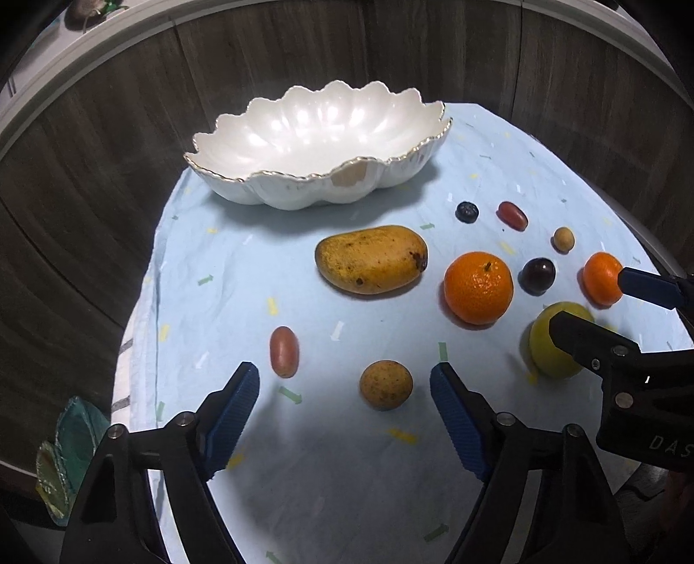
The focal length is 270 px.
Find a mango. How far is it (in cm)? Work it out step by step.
Position in the image: (371, 259)
Opposite edges: (319, 272), (427, 251)
Apparent size = √((427 - 319)² + (272 - 251)²) = 110 px
Actual size ≈ 7.1 cm
Distance = focal length · actual size / apparent size = 270 · 7.1 / 110 = 17.4 cm
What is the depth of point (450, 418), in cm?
8.7
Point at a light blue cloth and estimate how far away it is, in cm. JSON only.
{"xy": [243, 269], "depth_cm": 20.3}
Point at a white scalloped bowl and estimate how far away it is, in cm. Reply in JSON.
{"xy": [317, 130], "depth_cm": 32.1}
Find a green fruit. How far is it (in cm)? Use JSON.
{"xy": [547, 347], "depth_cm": 11.8}
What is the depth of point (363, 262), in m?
0.159
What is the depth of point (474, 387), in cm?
13.7
